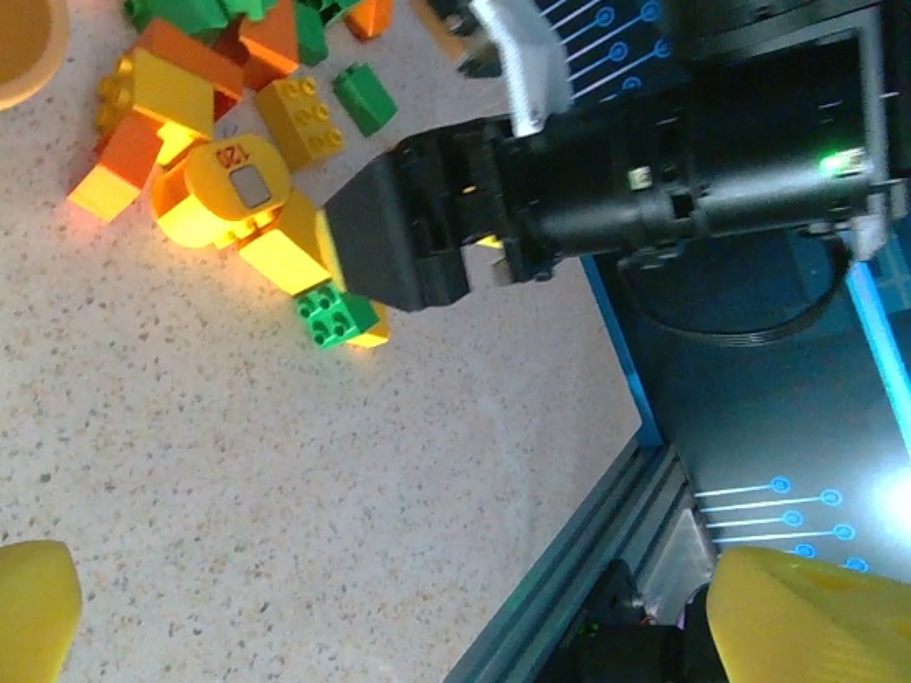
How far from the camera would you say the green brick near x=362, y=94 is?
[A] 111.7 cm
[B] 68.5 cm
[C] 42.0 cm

[C] 42.0 cm

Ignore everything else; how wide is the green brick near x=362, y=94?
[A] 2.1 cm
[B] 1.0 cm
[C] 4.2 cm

[C] 4.2 cm

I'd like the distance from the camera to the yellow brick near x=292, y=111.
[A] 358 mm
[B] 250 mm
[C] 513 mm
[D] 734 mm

[A] 358 mm

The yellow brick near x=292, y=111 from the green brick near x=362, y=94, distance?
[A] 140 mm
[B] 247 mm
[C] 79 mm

[C] 79 mm

